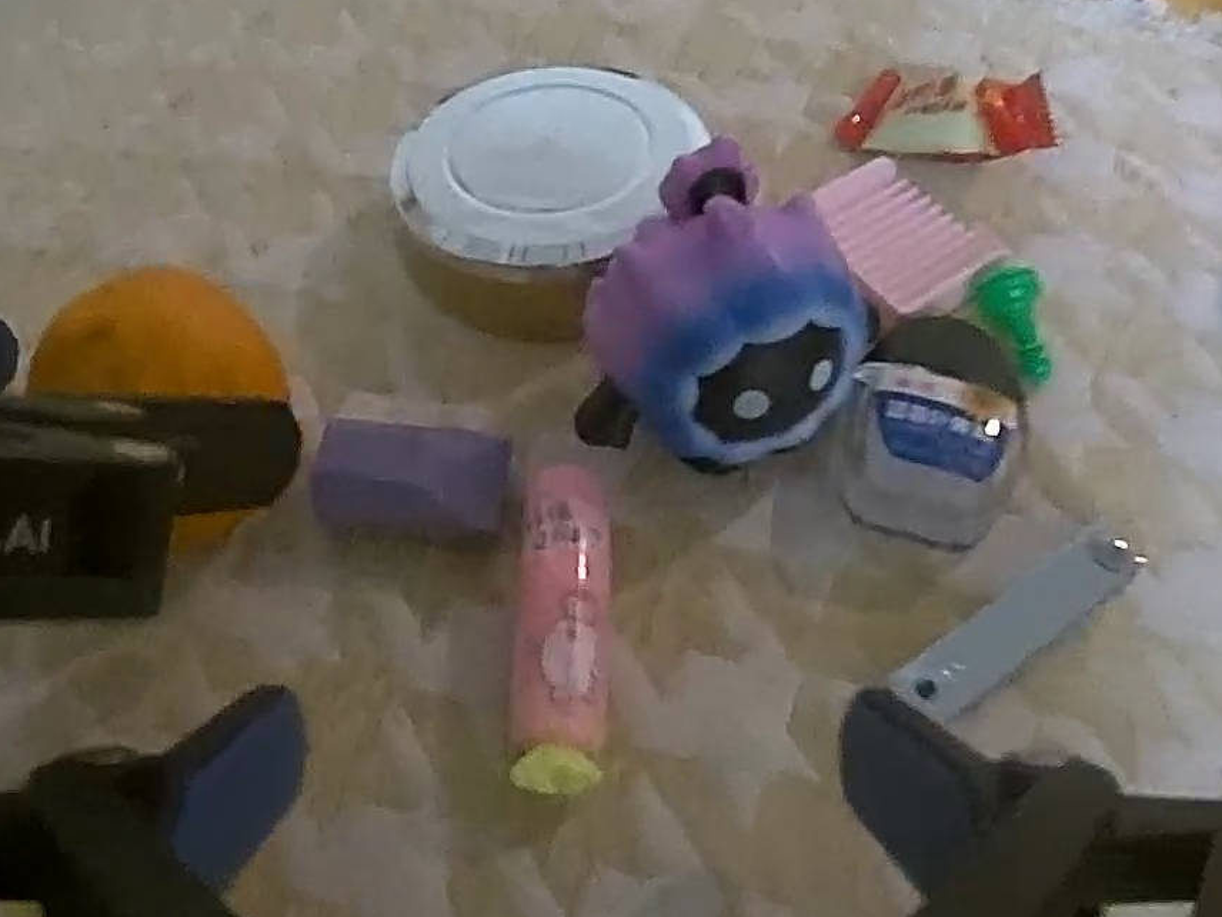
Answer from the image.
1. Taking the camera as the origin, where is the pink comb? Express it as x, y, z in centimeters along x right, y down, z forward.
(7.7, -4.6, 23.3)
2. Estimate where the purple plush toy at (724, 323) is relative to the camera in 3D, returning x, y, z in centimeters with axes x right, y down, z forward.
(2.5, -2.3, 18.0)
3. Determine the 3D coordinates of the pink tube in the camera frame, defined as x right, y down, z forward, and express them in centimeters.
(-0.2, 1.0, 19.2)
